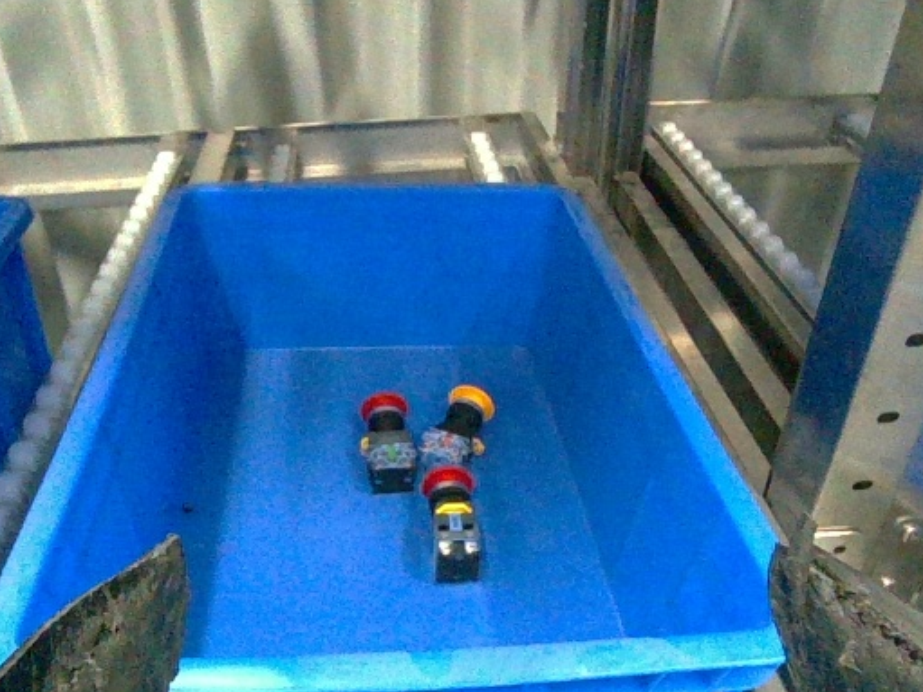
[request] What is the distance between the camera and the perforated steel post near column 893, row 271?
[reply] 35.5 centimeters
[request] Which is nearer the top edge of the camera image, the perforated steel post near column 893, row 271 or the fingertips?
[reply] the perforated steel post near column 893, row 271
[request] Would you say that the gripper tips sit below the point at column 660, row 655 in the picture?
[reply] no
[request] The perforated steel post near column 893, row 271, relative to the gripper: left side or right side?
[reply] right
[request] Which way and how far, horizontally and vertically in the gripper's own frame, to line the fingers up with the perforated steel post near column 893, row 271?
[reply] 22.9 centimeters right and 5.0 centimeters down
